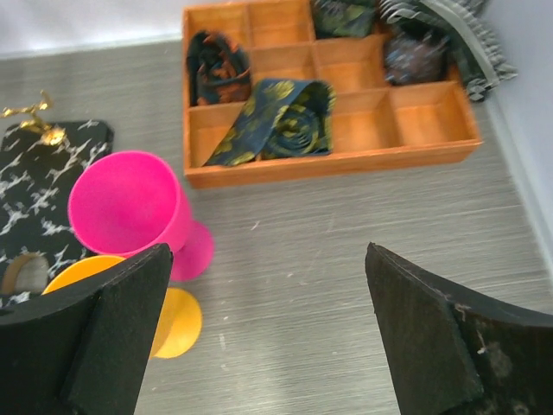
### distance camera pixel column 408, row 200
16.5 inches

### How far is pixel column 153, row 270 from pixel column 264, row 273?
10.8 inches

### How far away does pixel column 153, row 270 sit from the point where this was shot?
5.0 inches

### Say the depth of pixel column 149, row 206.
12.7 inches

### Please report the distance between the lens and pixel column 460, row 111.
16.2 inches

